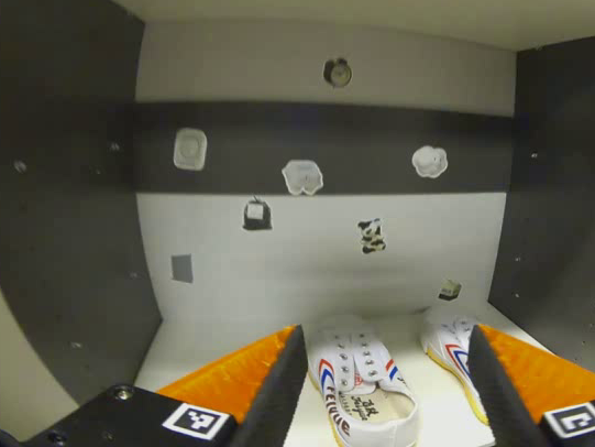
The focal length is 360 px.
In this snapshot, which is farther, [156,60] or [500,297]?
[500,297]

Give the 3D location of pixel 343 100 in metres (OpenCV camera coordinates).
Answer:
(0.050, -0.162, 0.387)

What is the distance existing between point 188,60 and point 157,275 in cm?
30.6

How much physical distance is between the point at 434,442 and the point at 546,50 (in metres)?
0.548

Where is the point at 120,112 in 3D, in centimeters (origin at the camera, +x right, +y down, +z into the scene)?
(-20.5, -12.6, 34.0)

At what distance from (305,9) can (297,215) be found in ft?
0.880

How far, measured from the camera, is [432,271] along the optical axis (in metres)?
0.473

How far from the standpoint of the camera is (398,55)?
1.210 ft

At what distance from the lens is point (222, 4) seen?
0.288 meters

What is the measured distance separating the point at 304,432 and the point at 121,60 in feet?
1.578

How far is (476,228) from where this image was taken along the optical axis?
17.86 inches

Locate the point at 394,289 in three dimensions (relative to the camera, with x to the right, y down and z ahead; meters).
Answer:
(0.132, 0.108, 0.478)

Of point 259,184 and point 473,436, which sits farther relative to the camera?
point 259,184

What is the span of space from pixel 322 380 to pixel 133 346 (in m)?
0.220

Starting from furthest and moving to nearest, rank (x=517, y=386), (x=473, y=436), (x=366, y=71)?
(x=366, y=71) > (x=473, y=436) > (x=517, y=386)

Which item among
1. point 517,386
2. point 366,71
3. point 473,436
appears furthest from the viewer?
point 366,71

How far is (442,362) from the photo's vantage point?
35.8 centimetres

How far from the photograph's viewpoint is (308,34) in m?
0.356

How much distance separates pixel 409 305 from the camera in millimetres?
491

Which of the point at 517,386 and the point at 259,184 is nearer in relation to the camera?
the point at 517,386

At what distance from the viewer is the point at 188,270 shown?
1.468ft

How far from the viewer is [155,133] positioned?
387mm

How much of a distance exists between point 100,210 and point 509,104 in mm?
526
